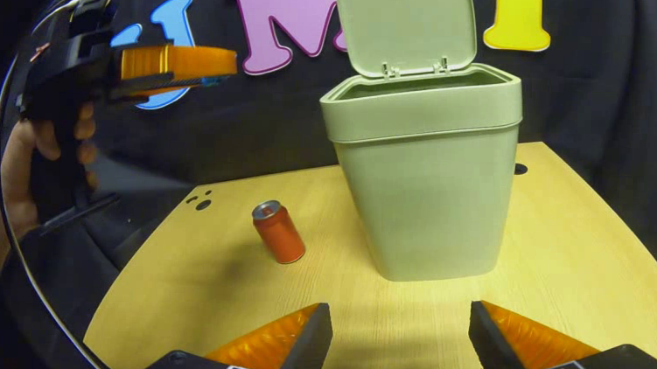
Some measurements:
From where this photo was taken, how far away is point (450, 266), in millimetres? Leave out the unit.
313
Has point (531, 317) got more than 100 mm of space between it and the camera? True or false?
true
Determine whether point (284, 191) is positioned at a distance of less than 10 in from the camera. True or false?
false
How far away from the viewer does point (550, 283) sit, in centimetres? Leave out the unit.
25
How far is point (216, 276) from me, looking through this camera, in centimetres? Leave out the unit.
49
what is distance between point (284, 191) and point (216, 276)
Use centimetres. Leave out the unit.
30
